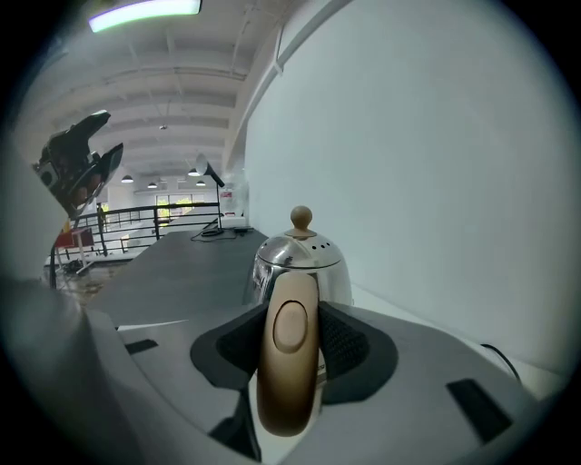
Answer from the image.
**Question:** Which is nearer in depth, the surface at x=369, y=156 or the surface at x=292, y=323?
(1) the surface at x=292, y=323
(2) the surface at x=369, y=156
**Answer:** 1

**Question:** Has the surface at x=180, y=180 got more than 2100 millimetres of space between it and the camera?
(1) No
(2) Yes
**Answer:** 2

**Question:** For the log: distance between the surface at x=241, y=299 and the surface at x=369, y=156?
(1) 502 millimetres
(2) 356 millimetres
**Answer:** 1

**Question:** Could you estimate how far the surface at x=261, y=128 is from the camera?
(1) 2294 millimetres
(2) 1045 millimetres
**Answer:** 2

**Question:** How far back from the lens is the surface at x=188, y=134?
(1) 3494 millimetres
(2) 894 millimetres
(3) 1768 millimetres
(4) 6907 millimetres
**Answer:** 1

